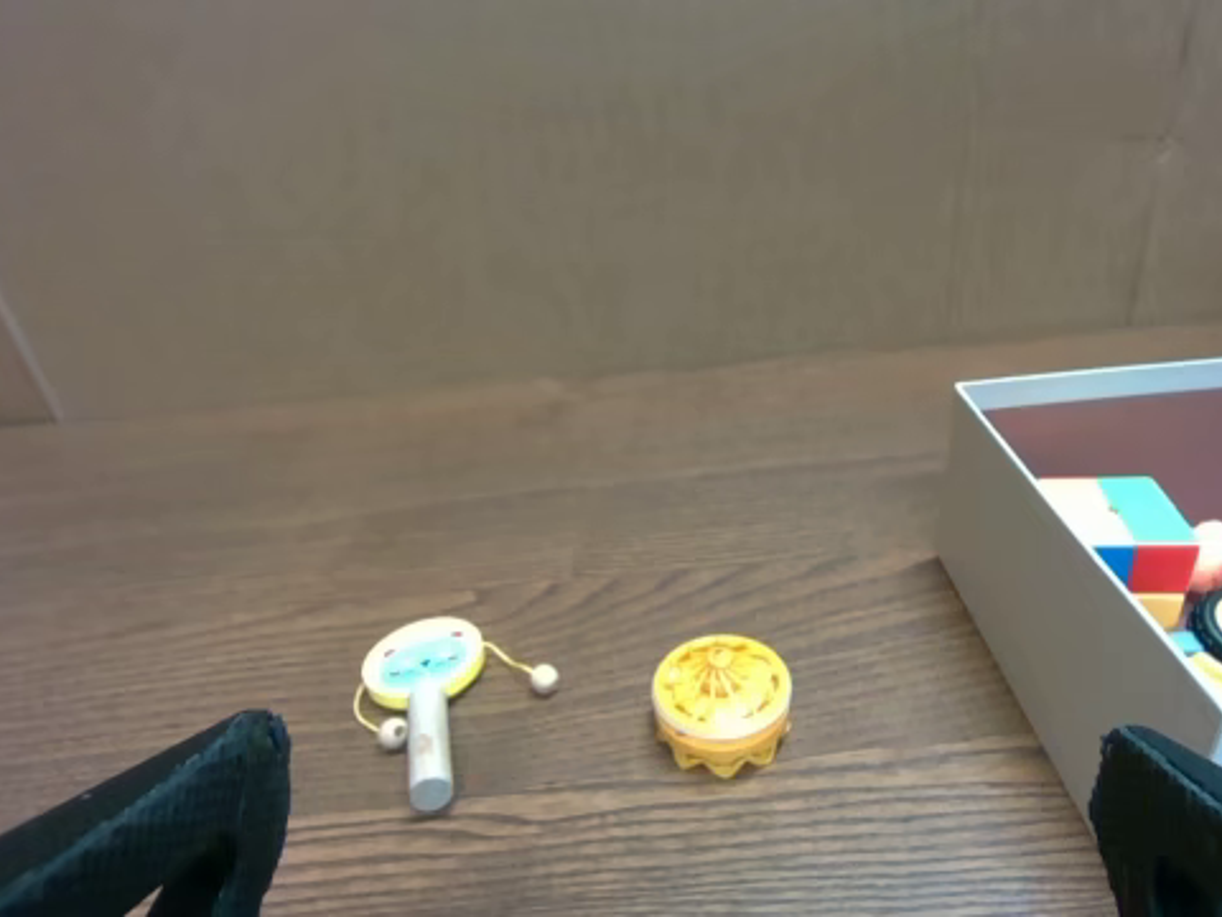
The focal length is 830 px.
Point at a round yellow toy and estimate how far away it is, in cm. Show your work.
Position in the image: (721, 689)
Edge pixels: (721, 635), (721, 775)
Size in the image = 775 − 635 = 140 px
Physical size ≈ 5.3 cm
Depth = focal length × physical size / size in the image = 830 × 5.3 / 140 = 31.4 cm
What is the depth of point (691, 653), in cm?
32.1
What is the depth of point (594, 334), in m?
0.606
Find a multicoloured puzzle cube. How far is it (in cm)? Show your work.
Position in the image: (1121, 518)
Edge pixels: (1087, 479), (1187, 584)
Size in the image = √((1187 − 1087)² + (584 − 479)²) = 145 px
Physical size ≈ 5.7 cm
Depth = focal length × physical size / size in the image = 830 × 5.7 / 145 = 32.6 cm
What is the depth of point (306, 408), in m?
0.604
